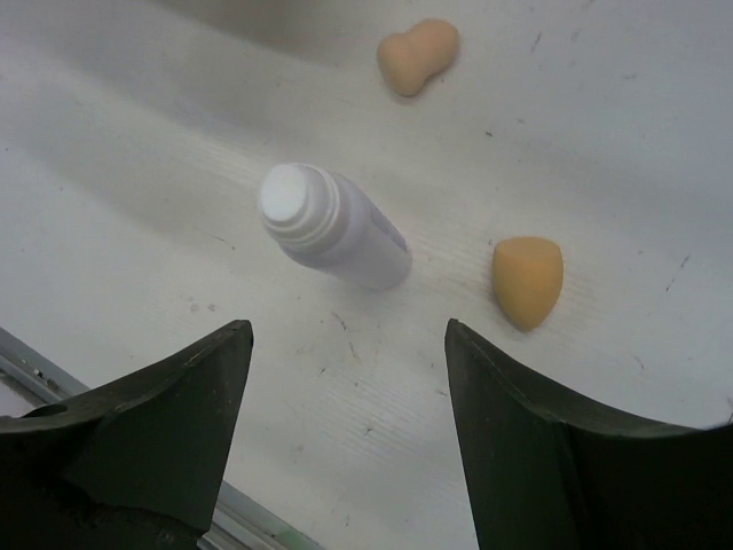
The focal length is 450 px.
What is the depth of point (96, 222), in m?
0.378
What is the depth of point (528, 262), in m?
0.251
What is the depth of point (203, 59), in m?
0.368
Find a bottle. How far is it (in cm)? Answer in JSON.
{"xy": [322, 220], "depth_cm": 16.7}
